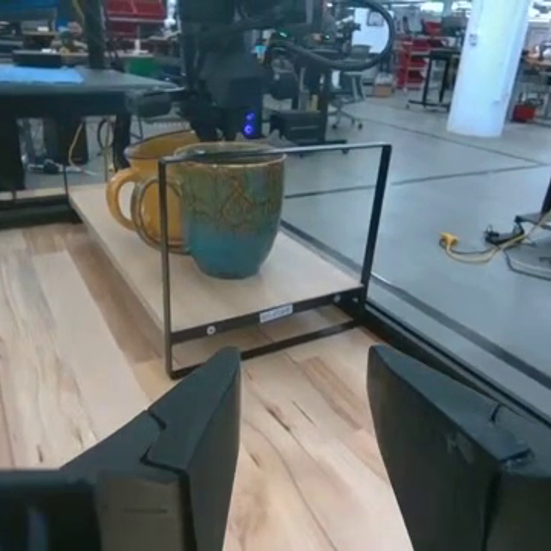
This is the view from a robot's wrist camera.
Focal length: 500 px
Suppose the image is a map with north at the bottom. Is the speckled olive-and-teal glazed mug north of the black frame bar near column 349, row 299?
No
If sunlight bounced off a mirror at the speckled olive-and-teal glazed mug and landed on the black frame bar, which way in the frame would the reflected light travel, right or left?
Right
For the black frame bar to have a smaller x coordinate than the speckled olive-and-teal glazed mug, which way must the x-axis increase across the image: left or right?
Left
